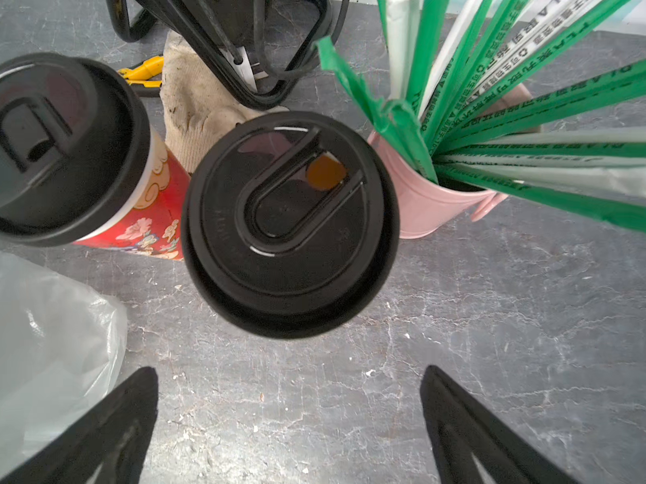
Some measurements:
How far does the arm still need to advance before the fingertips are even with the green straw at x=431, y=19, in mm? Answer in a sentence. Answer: Counting only the direction the gripper points, the green straw at x=431, y=19 is ahead of the jaw tips by 51 mm.
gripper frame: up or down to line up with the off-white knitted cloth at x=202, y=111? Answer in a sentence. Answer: For pointing at the off-white knitted cloth at x=202, y=111, the required vertical shift in the end effector's frame is up.
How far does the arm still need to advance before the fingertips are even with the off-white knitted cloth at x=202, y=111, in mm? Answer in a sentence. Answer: Counting only the direction the gripper points, the off-white knitted cloth at x=202, y=111 is ahead of the jaw tips by 285 mm.
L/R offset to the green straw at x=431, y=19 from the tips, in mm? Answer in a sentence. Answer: Centering the tool tip on the green straw at x=431, y=19 calls for a sideways translation of 47 mm right.
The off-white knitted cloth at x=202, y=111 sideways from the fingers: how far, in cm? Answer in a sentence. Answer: The TCP must translate sideways to align with the off-white knitted cloth at x=202, y=111, by 10.5 cm left.
